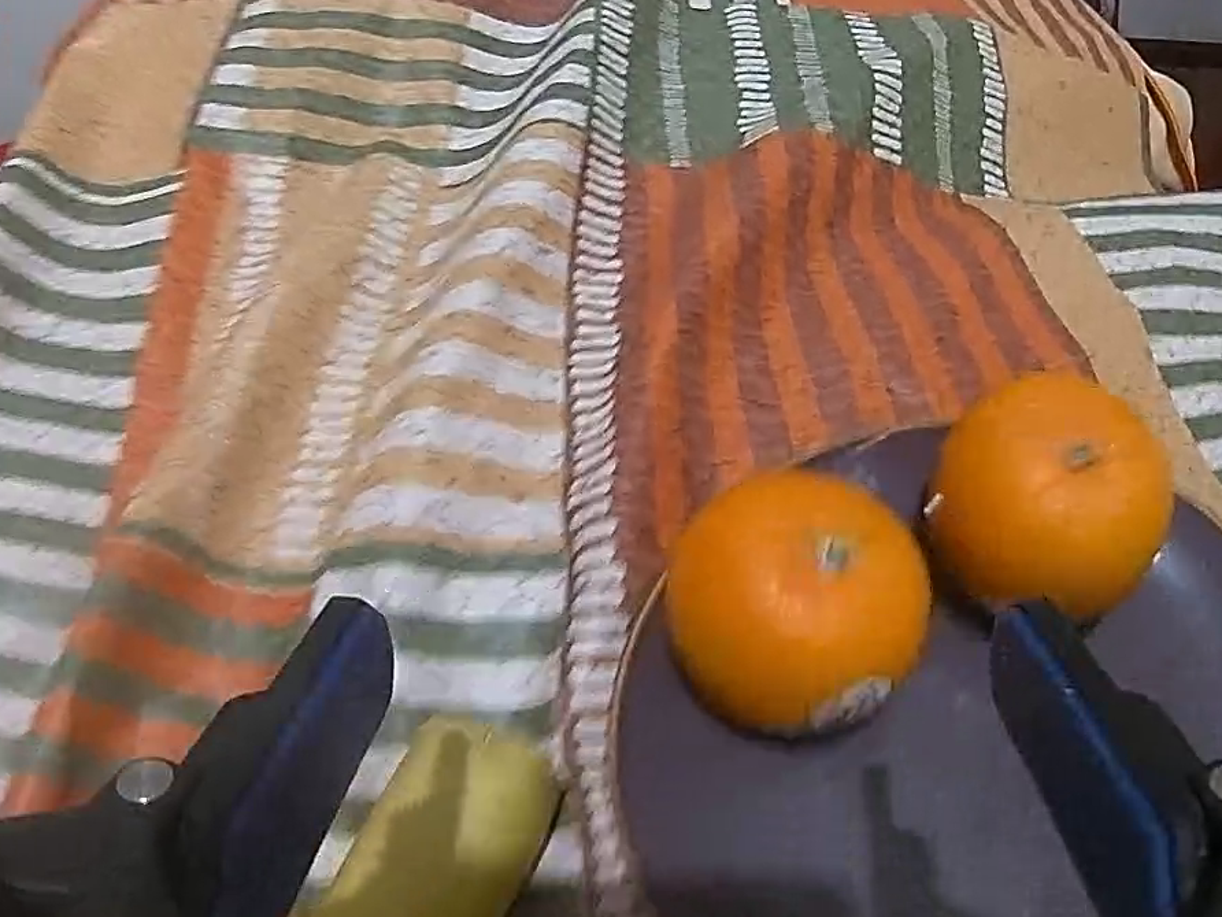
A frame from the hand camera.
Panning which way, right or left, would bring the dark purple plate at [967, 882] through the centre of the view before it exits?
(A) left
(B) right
B
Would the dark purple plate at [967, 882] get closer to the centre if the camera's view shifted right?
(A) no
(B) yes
B
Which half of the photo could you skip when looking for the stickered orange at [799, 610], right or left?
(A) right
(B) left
B
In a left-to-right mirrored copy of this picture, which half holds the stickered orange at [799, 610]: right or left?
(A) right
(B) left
B
